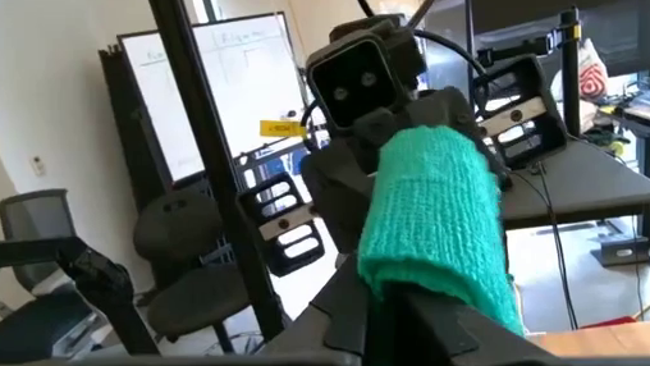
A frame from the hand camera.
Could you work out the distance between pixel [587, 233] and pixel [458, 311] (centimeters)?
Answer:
300 cm
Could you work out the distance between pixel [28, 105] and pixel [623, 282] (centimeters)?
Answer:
348 cm
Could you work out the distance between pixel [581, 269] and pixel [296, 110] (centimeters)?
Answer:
230 cm
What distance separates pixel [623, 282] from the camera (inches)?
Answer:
80 in
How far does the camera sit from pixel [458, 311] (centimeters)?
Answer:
7 cm
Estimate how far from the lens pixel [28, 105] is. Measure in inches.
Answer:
99 in
